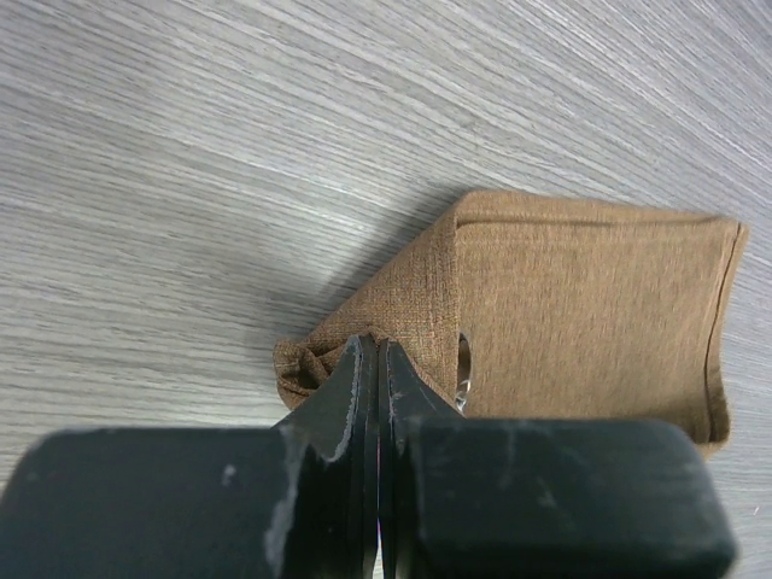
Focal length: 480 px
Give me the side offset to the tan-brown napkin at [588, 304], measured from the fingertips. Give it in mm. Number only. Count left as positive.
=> -104
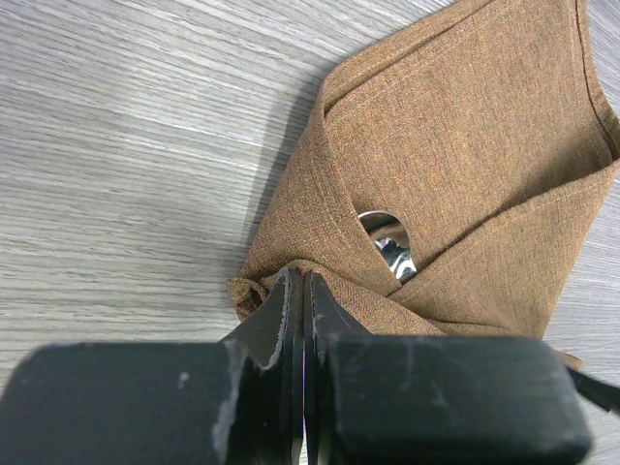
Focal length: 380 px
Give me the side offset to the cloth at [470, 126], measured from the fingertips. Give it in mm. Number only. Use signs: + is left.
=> -96
